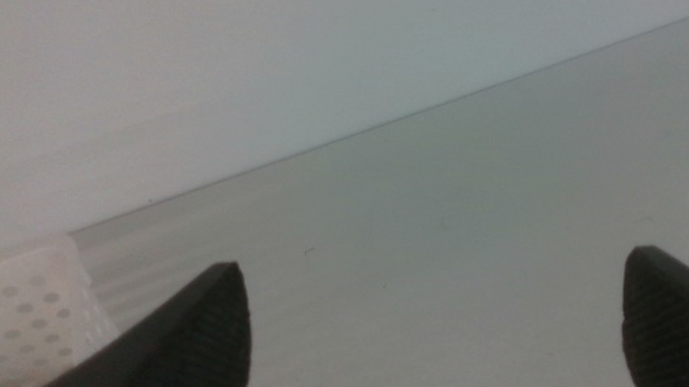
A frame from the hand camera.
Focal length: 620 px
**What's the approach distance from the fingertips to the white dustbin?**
Approximately 8.5 inches

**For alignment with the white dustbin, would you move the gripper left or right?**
Left

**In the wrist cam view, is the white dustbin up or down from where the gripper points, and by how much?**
6.7 inches down

